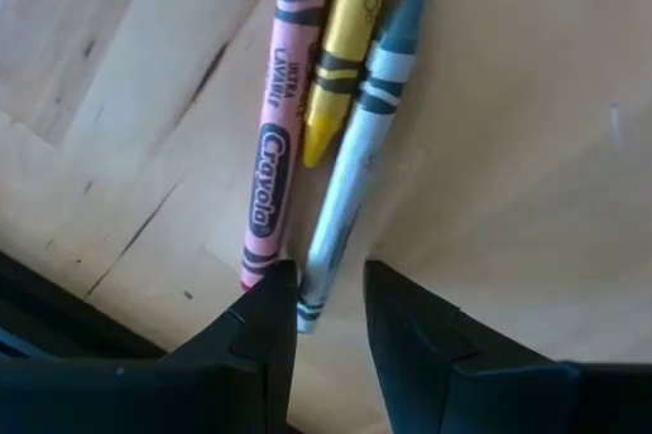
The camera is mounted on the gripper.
in-plane offset from the gripper axis to the pink paper-wrapped crayon at pixel [267, 169] - 0.7 inches to the left; 1.3 inches up.
